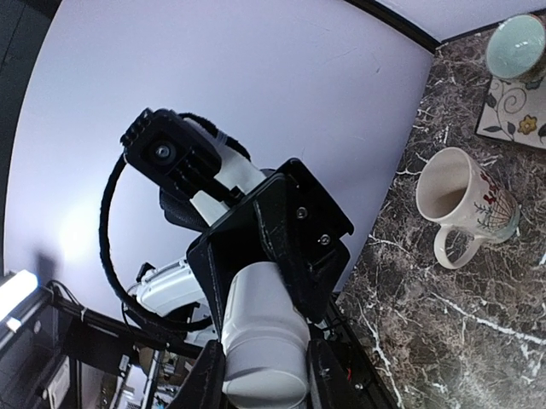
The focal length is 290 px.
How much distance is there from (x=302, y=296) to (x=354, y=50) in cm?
67.3

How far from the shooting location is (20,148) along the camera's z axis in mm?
553

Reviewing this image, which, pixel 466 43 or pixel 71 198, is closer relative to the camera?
pixel 466 43

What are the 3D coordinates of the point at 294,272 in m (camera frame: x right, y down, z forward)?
(0.012, 0.027, 0.117)

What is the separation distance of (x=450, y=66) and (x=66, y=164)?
0.915m

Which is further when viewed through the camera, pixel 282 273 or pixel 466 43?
pixel 466 43

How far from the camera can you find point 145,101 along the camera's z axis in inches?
22.90

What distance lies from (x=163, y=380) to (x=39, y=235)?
0.639 m

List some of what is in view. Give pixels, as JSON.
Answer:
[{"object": "small bowl", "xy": [518, 45]}]

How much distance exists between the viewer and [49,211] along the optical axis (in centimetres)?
60.5

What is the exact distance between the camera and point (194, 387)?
0.212 feet

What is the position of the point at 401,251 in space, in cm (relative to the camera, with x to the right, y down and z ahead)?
(26.6, 9.1, 52.4)

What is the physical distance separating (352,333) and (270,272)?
21.50 inches

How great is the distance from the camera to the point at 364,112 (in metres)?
0.644

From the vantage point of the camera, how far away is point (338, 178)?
26.55 inches

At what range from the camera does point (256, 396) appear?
78 mm

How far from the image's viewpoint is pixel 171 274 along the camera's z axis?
35.8 centimetres

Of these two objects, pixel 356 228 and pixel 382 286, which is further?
pixel 356 228
